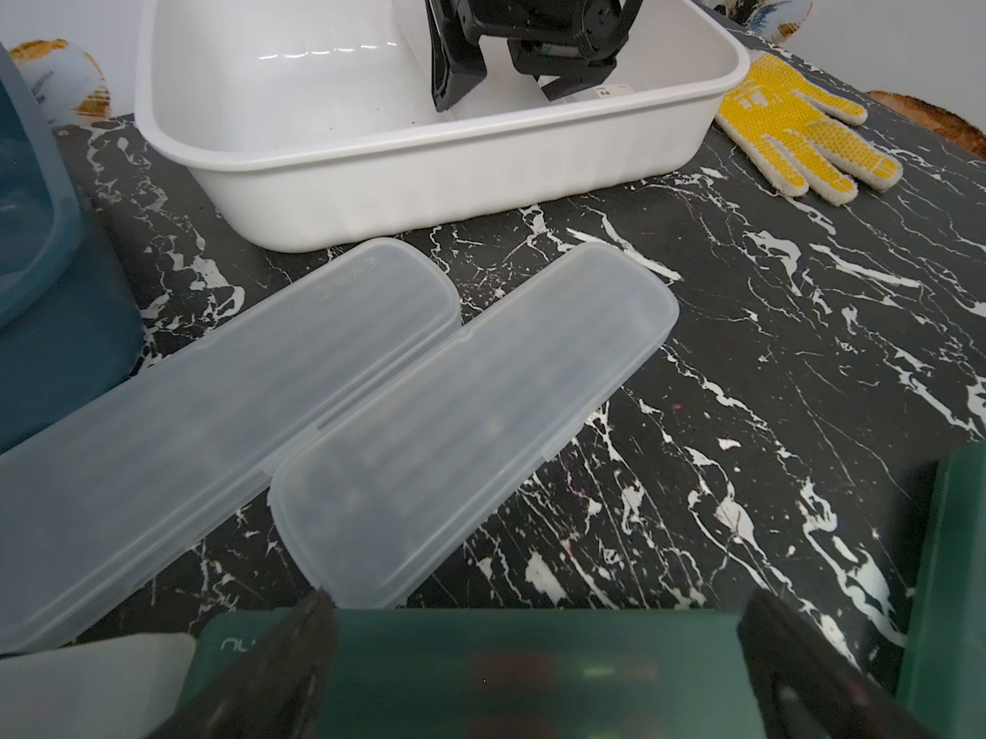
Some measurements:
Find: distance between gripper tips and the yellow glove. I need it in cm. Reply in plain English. Measured at the fingertips, my distance to the yellow glove is 42.2 centimetres.
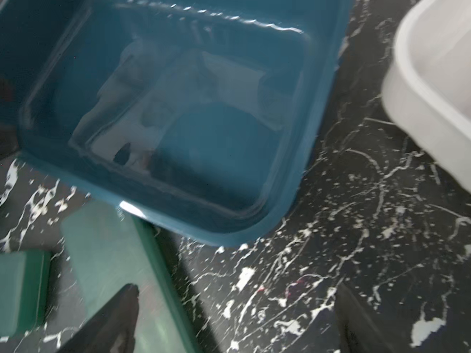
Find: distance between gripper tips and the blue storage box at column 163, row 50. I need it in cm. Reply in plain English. Measured at the fingertips, my distance to the blue storage box is 28.4 centimetres.
